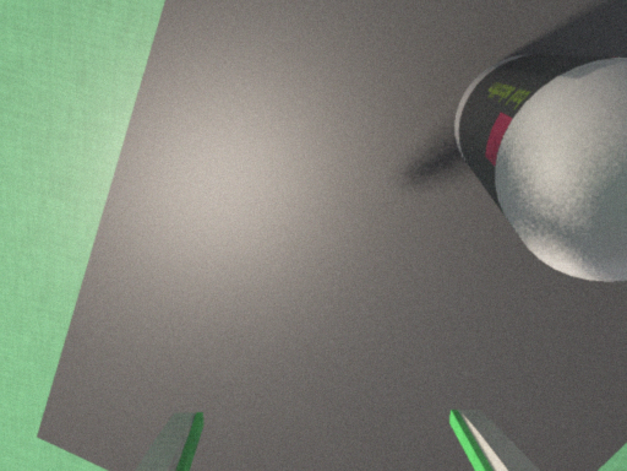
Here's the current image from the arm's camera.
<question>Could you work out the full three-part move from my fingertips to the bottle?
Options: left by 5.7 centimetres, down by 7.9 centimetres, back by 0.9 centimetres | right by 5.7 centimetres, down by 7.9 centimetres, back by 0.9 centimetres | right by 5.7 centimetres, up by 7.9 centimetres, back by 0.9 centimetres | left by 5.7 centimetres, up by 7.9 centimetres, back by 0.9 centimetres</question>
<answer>right by 5.7 centimetres, up by 7.9 centimetres, back by 0.9 centimetres</answer>
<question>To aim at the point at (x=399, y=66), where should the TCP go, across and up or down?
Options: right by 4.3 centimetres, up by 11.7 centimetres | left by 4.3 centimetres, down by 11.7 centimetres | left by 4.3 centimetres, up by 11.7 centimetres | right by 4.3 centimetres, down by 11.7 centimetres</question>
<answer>right by 4.3 centimetres, up by 11.7 centimetres</answer>
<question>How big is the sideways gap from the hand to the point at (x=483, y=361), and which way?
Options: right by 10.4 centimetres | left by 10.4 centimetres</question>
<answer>right by 10.4 centimetres</answer>
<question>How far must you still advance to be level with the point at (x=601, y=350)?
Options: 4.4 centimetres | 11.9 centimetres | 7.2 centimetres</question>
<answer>11.9 centimetres</answer>
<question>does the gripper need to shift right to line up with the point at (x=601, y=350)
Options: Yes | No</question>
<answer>Yes</answer>
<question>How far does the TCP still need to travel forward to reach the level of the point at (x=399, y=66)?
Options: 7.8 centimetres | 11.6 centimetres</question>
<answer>11.6 centimetres</answer>
